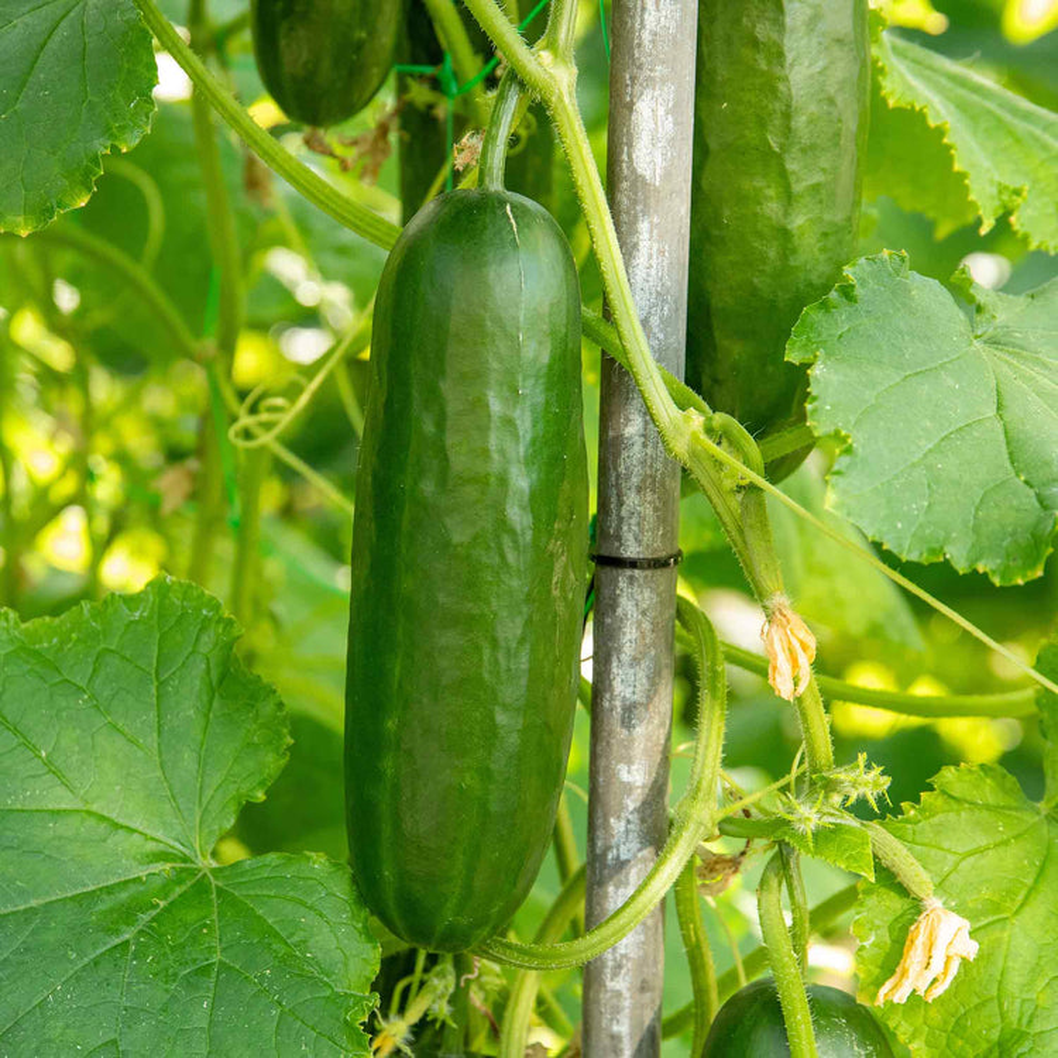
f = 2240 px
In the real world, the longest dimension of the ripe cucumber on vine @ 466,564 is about 20.5 cm.
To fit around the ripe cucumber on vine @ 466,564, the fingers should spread 5.6 cm.
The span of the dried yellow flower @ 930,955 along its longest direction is 2.9 cm.
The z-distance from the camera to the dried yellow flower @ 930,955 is 55.2 cm.
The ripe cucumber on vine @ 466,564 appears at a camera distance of 53.2 cm.
